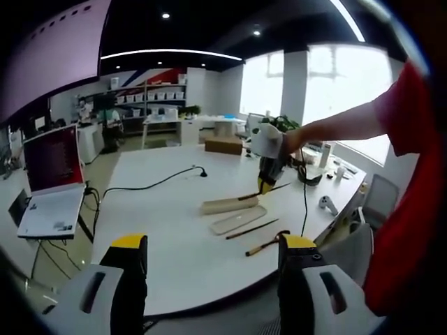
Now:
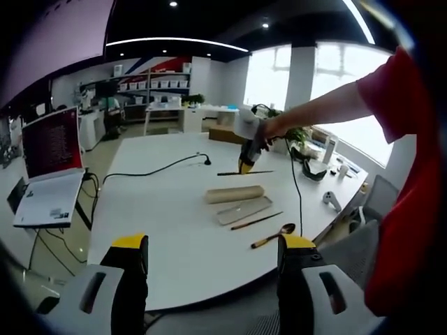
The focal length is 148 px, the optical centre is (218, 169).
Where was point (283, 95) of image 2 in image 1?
[279, 101]
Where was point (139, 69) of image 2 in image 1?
[135, 81]
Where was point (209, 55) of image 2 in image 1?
[203, 65]
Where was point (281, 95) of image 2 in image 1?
[276, 101]
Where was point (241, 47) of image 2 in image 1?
[234, 55]
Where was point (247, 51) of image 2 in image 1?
[241, 60]
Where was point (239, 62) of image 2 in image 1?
[233, 71]
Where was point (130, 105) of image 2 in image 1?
[128, 117]
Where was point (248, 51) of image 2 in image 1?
[242, 60]
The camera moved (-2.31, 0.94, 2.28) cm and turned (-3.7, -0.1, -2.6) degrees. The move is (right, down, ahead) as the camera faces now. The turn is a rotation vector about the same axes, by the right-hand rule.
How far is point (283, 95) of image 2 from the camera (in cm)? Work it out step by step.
Match in image 1: (279, 101)
Lens distortion: too large to triangulate
Depth ≈ 294.3 cm
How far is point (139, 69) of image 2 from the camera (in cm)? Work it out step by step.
Match in image 1: (135, 81)
Lens distortion: too large to triangulate
Depth ≈ 424.2 cm
